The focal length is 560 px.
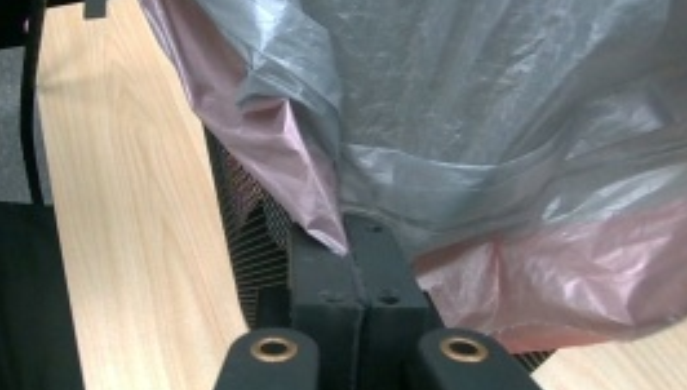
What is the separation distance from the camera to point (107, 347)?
0.308m

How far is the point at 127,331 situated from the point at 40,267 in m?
0.145

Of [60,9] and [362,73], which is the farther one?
[60,9]

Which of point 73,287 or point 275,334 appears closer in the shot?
point 275,334

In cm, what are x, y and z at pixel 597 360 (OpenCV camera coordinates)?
(14.4, 9.5, 33.2)

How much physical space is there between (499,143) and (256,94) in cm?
7.4

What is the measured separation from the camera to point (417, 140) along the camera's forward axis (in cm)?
14.3

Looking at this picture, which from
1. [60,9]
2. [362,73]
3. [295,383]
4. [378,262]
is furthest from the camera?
[60,9]

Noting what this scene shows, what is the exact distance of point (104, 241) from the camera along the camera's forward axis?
357mm

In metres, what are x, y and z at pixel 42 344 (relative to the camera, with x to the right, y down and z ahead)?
(-0.216, 0.107, 0.377)

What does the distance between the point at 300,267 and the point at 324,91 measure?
1.44 inches

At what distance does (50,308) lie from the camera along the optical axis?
1.292 feet

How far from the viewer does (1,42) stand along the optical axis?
1.256m

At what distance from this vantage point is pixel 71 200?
1.235 feet

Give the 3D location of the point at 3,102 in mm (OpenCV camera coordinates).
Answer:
(-844, -233, 1323)

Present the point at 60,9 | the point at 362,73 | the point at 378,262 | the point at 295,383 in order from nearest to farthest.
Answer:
the point at 295,383 → the point at 378,262 → the point at 362,73 → the point at 60,9

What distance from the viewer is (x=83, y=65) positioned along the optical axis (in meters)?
0.477

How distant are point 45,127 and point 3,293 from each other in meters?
0.130

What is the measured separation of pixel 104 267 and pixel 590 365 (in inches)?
11.70

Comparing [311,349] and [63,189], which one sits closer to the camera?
[311,349]

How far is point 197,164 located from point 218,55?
12.21 inches

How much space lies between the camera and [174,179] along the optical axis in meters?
0.398

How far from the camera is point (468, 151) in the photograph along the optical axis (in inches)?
5.90
